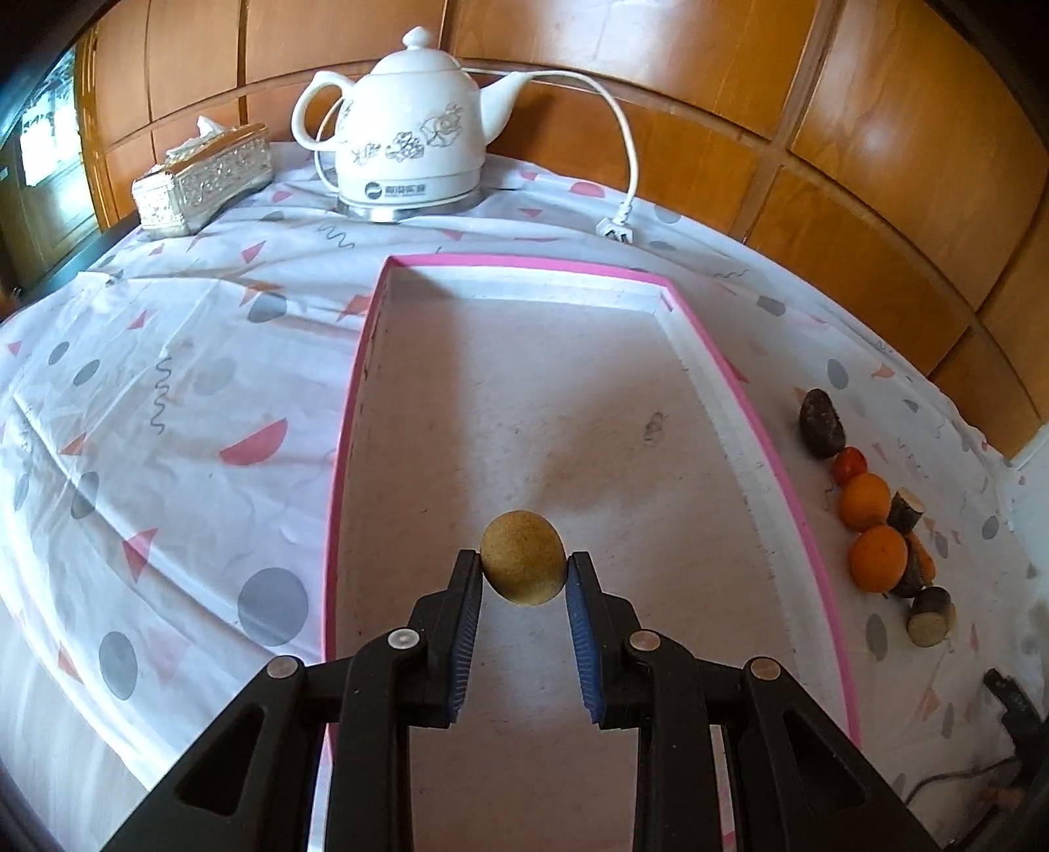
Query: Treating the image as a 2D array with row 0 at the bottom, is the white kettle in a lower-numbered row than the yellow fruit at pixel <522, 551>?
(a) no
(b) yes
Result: (a)
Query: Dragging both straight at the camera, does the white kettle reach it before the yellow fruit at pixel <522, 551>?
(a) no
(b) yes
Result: (a)
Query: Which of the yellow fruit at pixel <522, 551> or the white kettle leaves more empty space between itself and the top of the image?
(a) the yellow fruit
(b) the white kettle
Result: (a)
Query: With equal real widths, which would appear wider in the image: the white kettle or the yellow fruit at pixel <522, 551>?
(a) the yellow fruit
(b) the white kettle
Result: (a)
